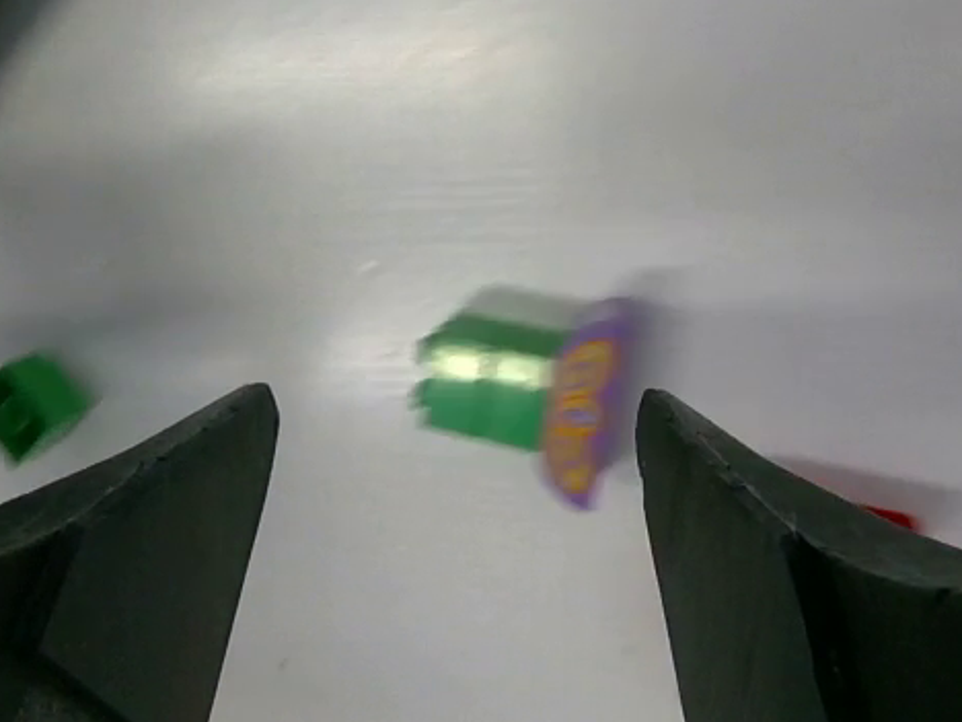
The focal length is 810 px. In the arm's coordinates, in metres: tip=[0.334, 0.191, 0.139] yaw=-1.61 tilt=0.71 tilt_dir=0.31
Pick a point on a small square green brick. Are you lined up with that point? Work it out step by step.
Small square green brick: pixel (27, 406)
Spot straight below the gripper: (576, 285)
Error right in the picture ≈ -0.212 m
Error up in the picture ≈ -0.055 m
Picture right, in the arm's axes = (cos(yaw), sin(yaw)) = (cos(-1.61), sin(-1.61)) = (-0.039, -0.999)
Picture up, in the arm's axes = (-sin(yaw), cos(yaw)) = (0.999, -0.039)
Move = error right · picture right + error up · picture up = -0.212 · (-0.039, -0.999) + (-0.055) · (0.999, -0.039) = (-0.047, 0.214) m
New position = tip + move = (0.334, 0.191) + (-0.047, 0.214) = (0.287, 0.405) m
Distance to move = √((-0.047)² + 0.214²) = 0.219 m
Lined up (within 0.02 m)? 0.219 ≥ 0.02, so no
